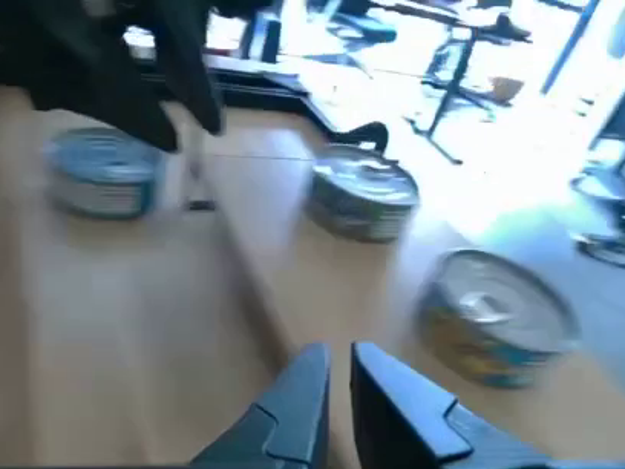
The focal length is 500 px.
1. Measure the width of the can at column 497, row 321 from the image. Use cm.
~7.5 centimeters.
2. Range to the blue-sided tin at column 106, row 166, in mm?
~370 millimeters.
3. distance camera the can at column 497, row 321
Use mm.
~270 millimeters.
